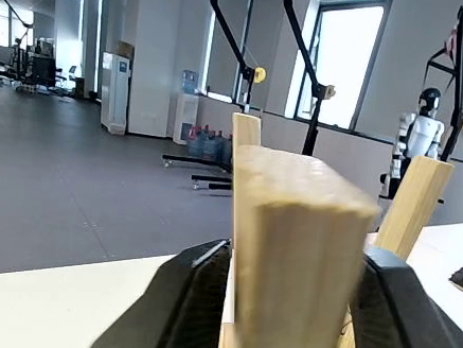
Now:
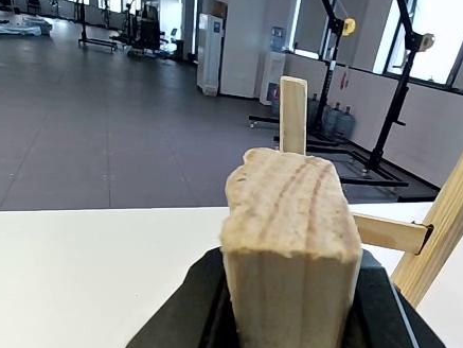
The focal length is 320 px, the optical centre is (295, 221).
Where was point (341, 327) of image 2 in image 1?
on the gripper
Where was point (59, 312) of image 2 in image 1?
out of view
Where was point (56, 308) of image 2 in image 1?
out of view
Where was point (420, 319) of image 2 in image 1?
on the gripper
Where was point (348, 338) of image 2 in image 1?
on the gripper
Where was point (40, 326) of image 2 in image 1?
out of view
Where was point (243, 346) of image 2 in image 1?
on the gripper
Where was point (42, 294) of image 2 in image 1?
out of view
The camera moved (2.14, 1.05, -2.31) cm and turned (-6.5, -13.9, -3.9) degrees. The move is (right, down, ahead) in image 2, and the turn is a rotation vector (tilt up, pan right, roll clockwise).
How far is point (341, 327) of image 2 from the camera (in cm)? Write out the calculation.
In image 1: it moves with the camera, so can't triangulate
Depth by eye ≈ 6.8 cm
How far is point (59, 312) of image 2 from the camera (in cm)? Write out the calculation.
In image 1: out of view, so can't triangulate
Depth by eye ≈ 28.9 cm
